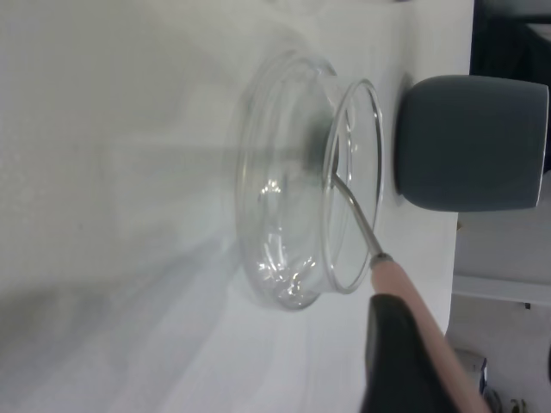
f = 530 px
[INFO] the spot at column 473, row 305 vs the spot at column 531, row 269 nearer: The spot at column 531, row 269
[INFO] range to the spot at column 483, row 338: 1.8 m
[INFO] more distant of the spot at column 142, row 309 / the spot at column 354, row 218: The spot at column 354, row 218
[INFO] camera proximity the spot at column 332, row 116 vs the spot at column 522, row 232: The spot at column 332, row 116
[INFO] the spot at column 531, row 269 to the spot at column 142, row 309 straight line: 1.6 m
